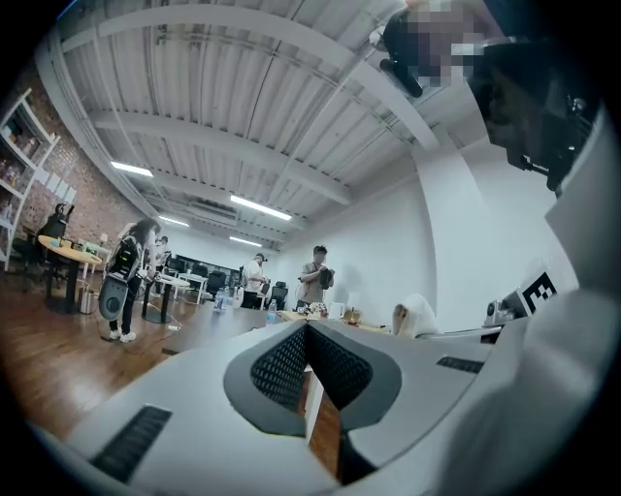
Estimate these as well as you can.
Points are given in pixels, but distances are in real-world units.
The spot at pixel column 209, row 242 and the spot at pixel column 363, row 199 sit about 5.14 m from each other.
The spot at pixel column 308, row 215 and the spot at pixel column 236, row 202 sit about 1.93 m from each other.
The spot at pixel column 196, row 184 and the spot at pixel column 278, row 200 sit about 2.08 m from each other.
The scene depth at the spot at pixel column 278, row 200 is 3.51 m.
Of the pair the spot at pixel column 209, row 242 and the spot at pixel column 338, row 230, the one farther out is the spot at pixel column 209, row 242.
Measured from the camera, the spot at pixel column 363, row 199 is 2.39 m away.
In terms of distance to the camera, between the spot at pixel column 236, row 202 and the spot at pixel column 308, row 215 the larger belongs to the spot at pixel column 308, row 215.
